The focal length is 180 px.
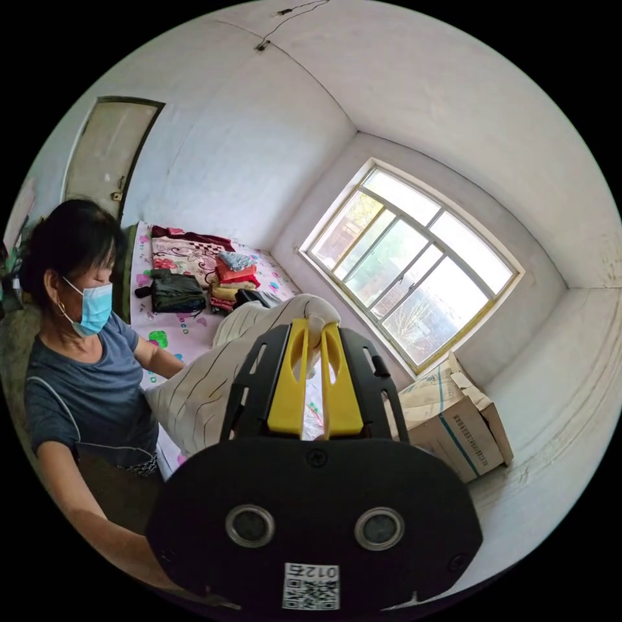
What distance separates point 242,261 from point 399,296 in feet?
6.615

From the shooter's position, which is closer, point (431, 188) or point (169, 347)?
point (169, 347)

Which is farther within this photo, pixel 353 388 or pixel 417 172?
pixel 417 172

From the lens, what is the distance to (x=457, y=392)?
108.0cm

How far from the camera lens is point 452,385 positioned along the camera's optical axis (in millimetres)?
1223

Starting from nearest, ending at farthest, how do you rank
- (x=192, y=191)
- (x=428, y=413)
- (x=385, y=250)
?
(x=428, y=413)
(x=192, y=191)
(x=385, y=250)

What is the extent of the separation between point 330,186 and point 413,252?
1.678 m

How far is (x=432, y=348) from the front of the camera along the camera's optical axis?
2.127 m

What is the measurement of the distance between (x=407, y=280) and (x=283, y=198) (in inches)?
90.15

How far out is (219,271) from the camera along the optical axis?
56.83 inches

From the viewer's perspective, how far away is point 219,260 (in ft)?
4.703

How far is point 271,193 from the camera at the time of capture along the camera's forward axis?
238.9 cm

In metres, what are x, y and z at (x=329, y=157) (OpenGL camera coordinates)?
(0.277, 2.601, -2.318)

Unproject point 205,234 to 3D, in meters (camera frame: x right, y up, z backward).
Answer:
(-1.601, 1.225, -2.292)

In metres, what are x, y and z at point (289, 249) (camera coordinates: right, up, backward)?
(-0.415, 1.180, -3.101)

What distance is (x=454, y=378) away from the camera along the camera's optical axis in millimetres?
1118

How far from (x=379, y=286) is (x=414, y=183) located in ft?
5.339

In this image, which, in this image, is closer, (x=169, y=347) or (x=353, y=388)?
(x=353, y=388)

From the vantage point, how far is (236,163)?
1.718 meters

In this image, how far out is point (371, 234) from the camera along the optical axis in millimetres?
2486

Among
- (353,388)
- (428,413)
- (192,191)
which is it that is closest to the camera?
(353,388)

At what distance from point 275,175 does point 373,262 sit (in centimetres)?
195.2

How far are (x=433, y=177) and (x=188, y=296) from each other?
307.4 centimetres
